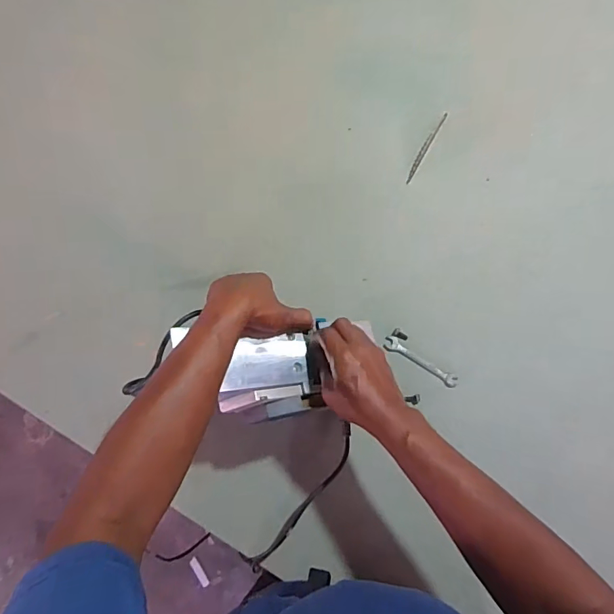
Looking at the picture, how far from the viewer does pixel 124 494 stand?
0.368 meters

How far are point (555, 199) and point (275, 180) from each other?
17.64 inches

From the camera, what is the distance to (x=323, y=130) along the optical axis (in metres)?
0.756

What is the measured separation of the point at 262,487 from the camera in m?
0.665

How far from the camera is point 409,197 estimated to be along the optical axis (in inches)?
29.96

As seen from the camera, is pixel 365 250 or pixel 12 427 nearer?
pixel 365 250

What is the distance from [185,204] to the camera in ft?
2.459

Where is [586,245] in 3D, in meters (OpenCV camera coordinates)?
(0.431, -0.096, 0.737)

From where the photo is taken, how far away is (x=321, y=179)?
0.760 metres

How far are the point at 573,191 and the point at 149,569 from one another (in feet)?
4.555

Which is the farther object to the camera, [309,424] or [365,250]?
[365,250]

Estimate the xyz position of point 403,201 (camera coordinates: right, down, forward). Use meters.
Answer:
(0.152, -0.168, 0.757)

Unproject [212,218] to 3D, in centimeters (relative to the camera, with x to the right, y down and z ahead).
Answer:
(-15.0, -14.2, 76.2)

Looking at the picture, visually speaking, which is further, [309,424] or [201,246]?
[201,246]

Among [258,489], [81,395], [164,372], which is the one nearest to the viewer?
[164,372]

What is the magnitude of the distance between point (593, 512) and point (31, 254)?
91.1 cm

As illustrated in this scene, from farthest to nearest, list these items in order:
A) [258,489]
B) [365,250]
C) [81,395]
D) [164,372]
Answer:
[81,395] → [365,250] → [258,489] → [164,372]

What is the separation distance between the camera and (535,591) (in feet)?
1.312

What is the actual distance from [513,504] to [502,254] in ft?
1.354

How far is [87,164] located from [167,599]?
3.948ft

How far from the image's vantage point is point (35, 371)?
2.546ft

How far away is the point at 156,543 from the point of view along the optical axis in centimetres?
145.1

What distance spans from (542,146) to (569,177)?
69mm
